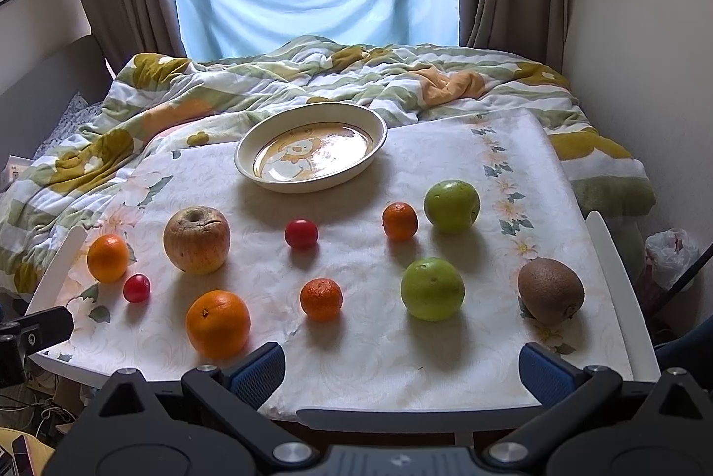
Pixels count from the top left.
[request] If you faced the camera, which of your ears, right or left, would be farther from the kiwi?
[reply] right
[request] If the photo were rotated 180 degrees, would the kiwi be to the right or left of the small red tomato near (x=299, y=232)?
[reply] left
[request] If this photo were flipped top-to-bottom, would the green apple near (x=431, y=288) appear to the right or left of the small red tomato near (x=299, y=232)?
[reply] right
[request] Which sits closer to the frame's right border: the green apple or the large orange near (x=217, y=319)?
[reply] the green apple
